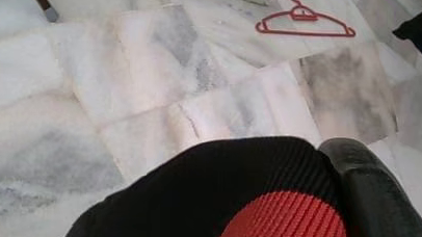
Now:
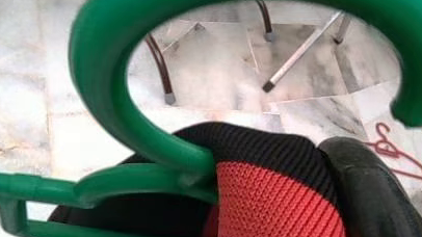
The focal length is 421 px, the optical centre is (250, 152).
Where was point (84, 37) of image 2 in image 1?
moved
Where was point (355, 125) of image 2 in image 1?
out of view
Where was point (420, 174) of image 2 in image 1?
[342, 31]
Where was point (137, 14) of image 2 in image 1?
moved
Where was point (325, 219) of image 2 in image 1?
on the gripper
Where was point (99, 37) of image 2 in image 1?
moved
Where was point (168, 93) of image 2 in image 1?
[47, 8]
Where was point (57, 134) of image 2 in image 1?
out of view
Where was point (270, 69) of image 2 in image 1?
out of view
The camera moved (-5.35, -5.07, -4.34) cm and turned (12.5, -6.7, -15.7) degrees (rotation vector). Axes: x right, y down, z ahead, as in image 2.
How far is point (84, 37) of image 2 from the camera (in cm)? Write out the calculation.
Same point in image 1: it moved, so can't triangulate
Estimated depth: about 7.1 cm
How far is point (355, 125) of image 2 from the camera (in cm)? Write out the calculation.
Same point in image 1: out of view, so can't triangulate
Estimated depth: about 132.9 cm
